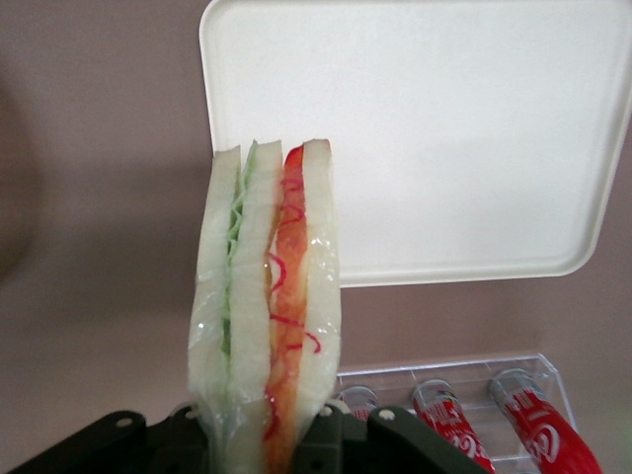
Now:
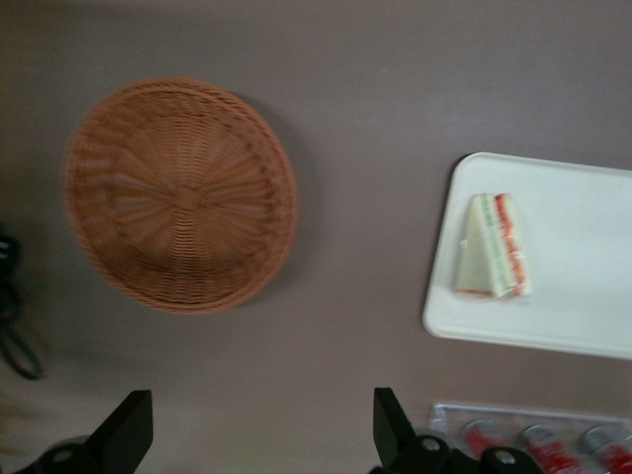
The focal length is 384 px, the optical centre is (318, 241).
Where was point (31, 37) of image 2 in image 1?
out of view
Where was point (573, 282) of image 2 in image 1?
[435, 185]
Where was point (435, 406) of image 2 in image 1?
hidden
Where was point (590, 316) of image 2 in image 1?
[469, 229]
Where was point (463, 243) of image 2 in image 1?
hidden
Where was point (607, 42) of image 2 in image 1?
out of view
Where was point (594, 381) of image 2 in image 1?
[492, 315]
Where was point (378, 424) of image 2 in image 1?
on the gripper
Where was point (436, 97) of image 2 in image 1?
out of view
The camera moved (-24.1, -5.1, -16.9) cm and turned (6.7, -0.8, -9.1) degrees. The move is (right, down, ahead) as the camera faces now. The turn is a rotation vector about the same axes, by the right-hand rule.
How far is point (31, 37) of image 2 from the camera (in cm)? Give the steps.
In image 1: out of view, so can't triangulate
Depth: about 47.9 cm
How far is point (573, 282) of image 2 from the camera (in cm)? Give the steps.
In image 1: (435, 185)
Lens distortion: small
Without the rotation = (435, 185) rotated by (-6.7, 0.8, 9.1) degrees = (444, 249)
Parallax in x = 444 - 573 = -129 px
Pixels from centre = 444 - 318 = 126 px
Depth = (focal length * move right - pixels from centre * move ahead) / parallax = (384 * (-24.1) - 126 * (-16.9)) / (-129) = (-9254.4 - (-2129.4)) / (-129) = -7125 / (-129) = 55.2 cm
